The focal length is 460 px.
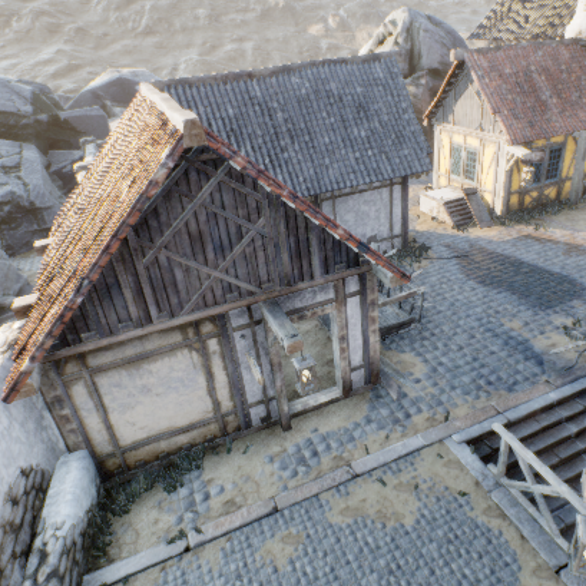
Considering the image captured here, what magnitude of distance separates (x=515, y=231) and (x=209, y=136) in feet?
44.3

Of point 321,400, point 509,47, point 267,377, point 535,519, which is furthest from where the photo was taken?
point 509,47

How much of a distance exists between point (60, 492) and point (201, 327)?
10.5 ft

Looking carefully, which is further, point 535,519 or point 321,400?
point 321,400

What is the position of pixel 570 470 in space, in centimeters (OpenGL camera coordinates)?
(517, -328, -835)

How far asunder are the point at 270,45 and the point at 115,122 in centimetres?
4212

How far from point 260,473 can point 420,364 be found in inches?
169

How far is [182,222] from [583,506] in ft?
21.5

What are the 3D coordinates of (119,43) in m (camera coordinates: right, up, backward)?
(-22.30, 32.46, -59.50)

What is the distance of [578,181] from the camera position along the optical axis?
16.7m

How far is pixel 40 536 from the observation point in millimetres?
6857

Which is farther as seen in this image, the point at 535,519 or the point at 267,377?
the point at 267,377

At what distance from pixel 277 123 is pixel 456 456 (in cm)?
939

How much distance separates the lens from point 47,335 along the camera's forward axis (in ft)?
20.0

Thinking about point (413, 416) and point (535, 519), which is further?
point (413, 416)

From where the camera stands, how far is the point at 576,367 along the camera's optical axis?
951 centimetres

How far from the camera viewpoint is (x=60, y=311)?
6.02 meters

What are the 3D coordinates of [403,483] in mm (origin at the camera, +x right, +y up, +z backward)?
(1887, -3198, -7799)

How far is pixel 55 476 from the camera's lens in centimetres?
768

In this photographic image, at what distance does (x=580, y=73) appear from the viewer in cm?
1644

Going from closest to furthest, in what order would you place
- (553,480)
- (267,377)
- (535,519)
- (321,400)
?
(553,480) < (535,519) < (267,377) < (321,400)

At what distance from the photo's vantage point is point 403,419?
9006 millimetres

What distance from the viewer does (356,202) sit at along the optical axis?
45.5 feet
